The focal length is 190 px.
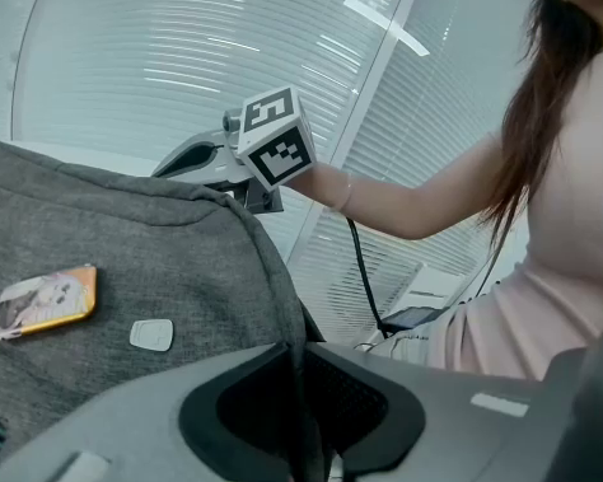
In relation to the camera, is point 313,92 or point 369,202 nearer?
point 369,202

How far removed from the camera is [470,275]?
2.926 ft

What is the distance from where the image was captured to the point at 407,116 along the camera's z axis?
0.450 meters

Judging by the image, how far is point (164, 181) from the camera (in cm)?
17.1

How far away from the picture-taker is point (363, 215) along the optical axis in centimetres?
29.9

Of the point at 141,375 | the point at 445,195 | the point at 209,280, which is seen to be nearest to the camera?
the point at 141,375

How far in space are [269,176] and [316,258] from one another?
0.473 metres

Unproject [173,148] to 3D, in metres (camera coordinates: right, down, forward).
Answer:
(-0.320, -0.239, 0.405)

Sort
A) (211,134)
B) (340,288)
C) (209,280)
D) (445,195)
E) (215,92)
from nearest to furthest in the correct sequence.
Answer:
(209,280) < (211,134) < (445,195) < (215,92) < (340,288)

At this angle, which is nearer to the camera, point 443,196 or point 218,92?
point 443,196

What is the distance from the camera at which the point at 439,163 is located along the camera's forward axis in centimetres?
53.5

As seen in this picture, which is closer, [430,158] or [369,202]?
[369,202]

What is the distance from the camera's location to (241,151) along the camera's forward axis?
158mm

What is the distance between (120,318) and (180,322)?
3.4 cm

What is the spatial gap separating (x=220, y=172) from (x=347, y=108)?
0.408 m

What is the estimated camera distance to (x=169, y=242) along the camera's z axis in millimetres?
131

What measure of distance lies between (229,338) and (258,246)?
7.0cm

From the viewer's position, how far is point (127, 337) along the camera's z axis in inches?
2.71

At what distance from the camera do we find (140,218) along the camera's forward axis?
136mm

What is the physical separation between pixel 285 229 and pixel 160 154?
0.403m

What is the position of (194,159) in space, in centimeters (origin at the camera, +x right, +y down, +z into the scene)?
(-13.4, -10.4, 21.3)

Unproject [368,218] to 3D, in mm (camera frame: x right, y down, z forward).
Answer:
(107, -37, 299)

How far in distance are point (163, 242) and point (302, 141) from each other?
0.492 ft
